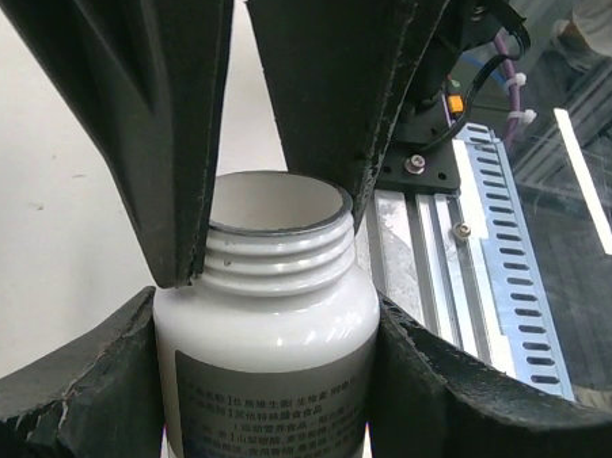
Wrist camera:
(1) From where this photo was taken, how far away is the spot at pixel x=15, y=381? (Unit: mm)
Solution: 80 mm
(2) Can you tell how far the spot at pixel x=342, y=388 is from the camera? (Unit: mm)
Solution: 107 mm
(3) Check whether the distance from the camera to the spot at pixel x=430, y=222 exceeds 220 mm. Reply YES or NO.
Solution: YES
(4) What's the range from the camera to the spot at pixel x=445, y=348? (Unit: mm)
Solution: 101 mm
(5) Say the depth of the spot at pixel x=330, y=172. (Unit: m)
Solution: 0.122 m
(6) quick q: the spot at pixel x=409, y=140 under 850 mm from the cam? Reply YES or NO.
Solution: YES
